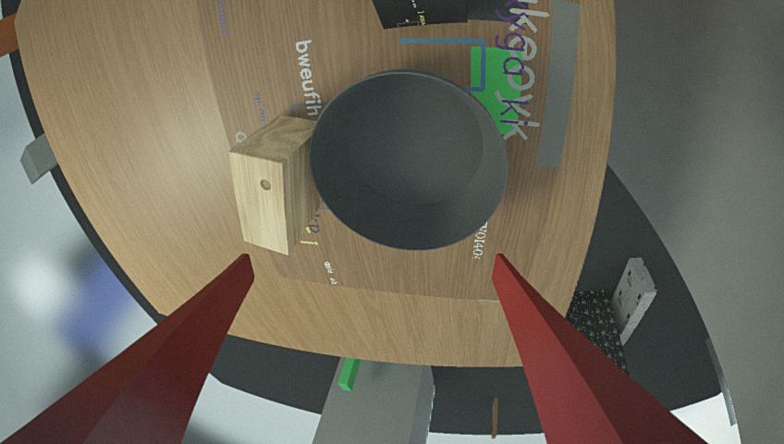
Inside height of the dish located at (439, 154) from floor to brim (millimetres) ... 44
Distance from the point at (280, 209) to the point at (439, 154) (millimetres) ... 120
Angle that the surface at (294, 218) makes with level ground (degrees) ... 90
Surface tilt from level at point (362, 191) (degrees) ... 63
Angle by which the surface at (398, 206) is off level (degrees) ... 58
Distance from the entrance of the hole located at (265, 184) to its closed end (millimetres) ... 3
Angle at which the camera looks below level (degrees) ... 50
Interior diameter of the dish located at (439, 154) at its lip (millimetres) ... 125
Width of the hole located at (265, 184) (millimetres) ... 8
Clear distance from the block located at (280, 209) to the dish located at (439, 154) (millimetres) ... 7
